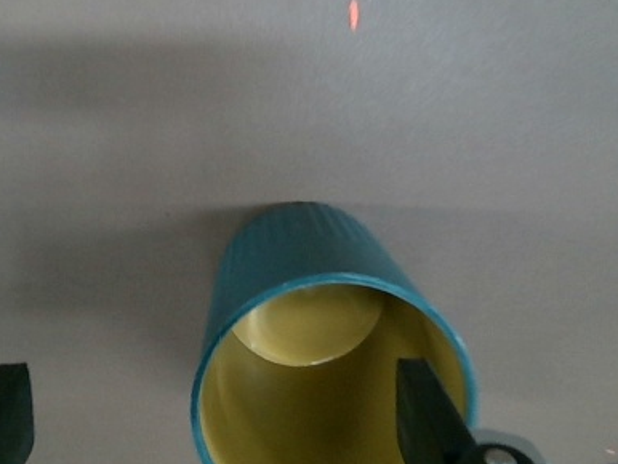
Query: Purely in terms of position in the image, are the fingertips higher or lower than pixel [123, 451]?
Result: higher
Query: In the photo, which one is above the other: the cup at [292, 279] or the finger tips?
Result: the cup at [292, 279]
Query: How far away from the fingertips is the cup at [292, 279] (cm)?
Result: 3.3
